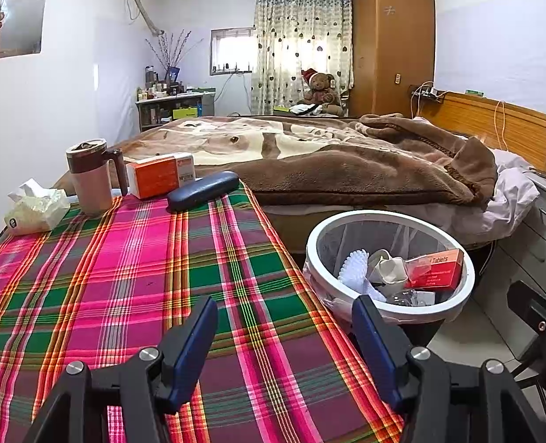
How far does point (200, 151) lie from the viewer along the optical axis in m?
1.04

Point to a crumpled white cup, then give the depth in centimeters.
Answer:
(386, 269), 34.5 centimeters

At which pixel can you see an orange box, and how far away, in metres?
(159,174), 0.486 metres

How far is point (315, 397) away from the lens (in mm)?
172

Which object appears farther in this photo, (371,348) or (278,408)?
(278,408)

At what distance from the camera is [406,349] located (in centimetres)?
7.5

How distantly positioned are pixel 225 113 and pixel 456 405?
2.97 m

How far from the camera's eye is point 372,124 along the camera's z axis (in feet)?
4.83

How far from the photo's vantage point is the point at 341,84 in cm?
243.1

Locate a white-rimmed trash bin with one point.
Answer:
(391, 217)

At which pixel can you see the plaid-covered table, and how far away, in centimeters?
(113, 296), 26.4 centimeters

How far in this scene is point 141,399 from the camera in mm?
54

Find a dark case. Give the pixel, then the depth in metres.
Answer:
(201,191), 0.468 metres

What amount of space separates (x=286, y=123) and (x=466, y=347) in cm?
150.8

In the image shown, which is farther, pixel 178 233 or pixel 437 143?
pixel 437 143

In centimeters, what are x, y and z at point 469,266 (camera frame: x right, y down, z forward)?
(26.4, 6.0, 29.3)

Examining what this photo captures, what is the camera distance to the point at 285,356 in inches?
8.11

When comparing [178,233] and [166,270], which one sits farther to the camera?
[178,233]

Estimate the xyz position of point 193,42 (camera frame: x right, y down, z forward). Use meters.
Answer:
(-0.854, -1.885, 2.323)

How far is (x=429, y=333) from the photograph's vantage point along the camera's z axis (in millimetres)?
282

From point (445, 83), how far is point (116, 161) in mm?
2173

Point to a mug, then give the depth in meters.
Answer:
(89,174), 0.407 meters

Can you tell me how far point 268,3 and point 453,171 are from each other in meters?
2.48
